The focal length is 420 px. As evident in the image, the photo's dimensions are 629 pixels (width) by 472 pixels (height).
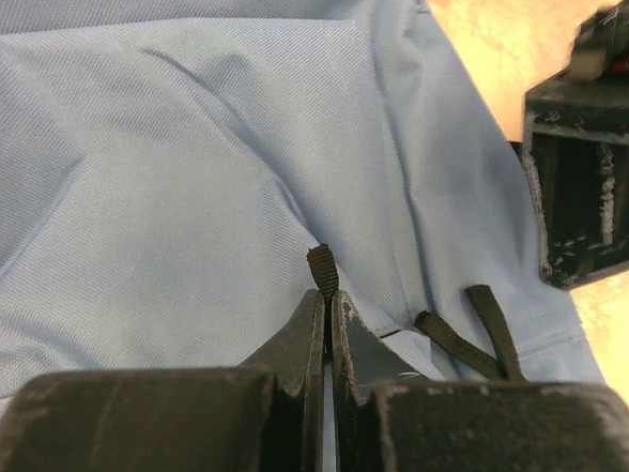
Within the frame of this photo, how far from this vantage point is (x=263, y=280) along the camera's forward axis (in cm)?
16.8

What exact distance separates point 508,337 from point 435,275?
0.132ft

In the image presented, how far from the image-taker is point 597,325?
211 mm

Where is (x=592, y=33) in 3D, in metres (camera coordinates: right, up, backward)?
(0.079, 0.058, -0.117)

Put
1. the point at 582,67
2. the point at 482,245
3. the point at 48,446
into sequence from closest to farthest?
the point at 48,446, the point at 582,67, the point at 482,245

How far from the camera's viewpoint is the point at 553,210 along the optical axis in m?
0.144

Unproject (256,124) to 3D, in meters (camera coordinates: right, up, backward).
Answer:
(-0.024, 0.046, -0.176)

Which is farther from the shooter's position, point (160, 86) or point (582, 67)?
point (160, 86)

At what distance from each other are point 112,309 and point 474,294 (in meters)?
0.146

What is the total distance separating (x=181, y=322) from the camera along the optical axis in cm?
16.5

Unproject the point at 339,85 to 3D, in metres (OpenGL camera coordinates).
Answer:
(0.011, 0.064, -0.179)

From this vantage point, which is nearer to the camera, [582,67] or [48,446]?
[48,446]

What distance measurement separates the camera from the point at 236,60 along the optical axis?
6.93 inches

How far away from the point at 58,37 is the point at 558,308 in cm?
24.3

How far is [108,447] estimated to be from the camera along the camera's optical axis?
30mm

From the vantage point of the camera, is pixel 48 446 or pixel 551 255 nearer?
pixel 48 446

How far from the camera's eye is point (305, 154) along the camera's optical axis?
0.173 meters

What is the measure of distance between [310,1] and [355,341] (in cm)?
16.5

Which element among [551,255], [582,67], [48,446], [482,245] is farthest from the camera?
[482,245]

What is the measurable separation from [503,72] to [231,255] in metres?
0.194

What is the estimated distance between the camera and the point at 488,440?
29 millimetres

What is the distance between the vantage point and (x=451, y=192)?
0.621 ft

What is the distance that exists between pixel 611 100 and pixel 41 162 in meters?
0.192
